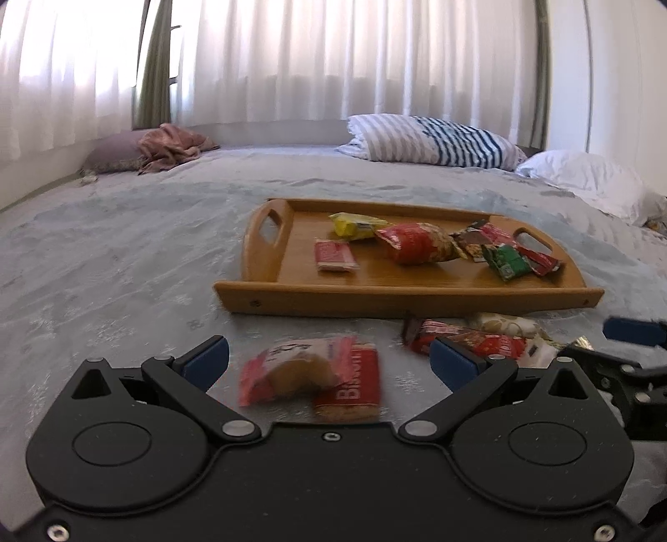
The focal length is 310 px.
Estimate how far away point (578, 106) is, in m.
1.111
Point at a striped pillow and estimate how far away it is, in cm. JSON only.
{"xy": [434, 144], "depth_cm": 122.1}
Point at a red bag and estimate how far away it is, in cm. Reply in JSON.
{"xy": [413, 244], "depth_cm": 28.9}
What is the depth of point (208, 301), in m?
0.240
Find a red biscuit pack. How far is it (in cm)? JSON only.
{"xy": [309, 375], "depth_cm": 15.1}
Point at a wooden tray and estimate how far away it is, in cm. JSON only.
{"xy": [409, 298], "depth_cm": 22.7}
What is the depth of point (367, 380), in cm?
16.7
